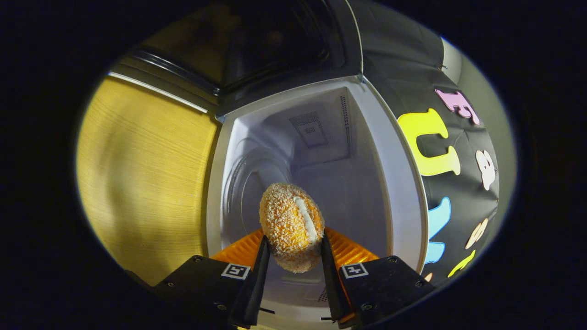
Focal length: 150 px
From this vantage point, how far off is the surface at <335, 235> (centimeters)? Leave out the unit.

11.5

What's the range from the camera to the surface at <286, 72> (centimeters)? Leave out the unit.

12.8

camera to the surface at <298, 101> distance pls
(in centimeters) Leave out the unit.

16.1

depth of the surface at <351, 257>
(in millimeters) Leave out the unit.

77

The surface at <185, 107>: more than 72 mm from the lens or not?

Yes.

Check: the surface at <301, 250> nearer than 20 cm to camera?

Yes.

